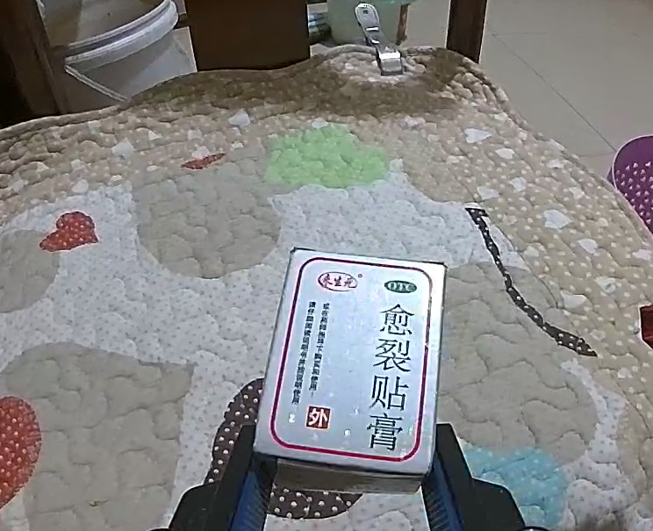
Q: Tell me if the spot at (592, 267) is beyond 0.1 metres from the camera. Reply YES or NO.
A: YES
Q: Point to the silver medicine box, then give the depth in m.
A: (356, 368), 0.103 metres
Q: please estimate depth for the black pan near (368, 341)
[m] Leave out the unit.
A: Not in the image
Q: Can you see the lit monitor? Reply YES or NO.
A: NO
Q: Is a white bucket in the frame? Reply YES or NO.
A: YES
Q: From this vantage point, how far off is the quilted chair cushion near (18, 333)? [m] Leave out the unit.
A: 0.283
